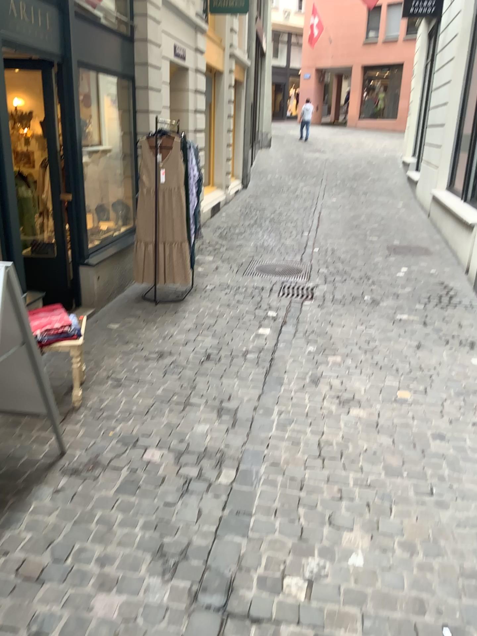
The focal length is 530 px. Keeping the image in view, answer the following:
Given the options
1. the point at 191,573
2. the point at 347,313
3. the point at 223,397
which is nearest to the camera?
the point at 191,573

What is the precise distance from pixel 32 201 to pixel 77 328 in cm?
137

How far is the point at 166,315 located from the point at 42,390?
2.28 m

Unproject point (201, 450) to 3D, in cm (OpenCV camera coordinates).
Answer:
(-19, 74, 282)

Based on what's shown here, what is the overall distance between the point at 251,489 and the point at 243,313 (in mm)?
2417

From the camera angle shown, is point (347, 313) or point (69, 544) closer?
point (69, 544)

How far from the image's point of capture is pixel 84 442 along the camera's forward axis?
284 centimetres

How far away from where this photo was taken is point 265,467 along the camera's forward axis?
8.78 ft

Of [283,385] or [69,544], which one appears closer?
[69,544]

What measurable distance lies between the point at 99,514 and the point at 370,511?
1200mm

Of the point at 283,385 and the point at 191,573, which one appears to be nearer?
the point at 191,573

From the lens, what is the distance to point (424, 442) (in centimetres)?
294

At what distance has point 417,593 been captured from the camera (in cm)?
194

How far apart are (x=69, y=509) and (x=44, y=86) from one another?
3.49 meters

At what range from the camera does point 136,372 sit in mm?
3725

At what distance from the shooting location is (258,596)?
1.91 metres

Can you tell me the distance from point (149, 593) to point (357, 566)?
0.80 meters

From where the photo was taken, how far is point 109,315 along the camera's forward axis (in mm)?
4840

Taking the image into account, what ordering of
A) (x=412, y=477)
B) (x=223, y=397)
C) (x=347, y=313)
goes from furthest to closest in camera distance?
(x=347, y=313) → (x=223, y=397) → (x=412, y=477)

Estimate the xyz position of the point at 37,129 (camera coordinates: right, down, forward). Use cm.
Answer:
(-158, -144, 418)

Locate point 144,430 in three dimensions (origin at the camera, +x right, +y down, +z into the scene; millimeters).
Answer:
(-531, 675, 3004)

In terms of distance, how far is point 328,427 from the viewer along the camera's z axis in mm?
3072

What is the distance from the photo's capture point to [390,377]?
3.74 m
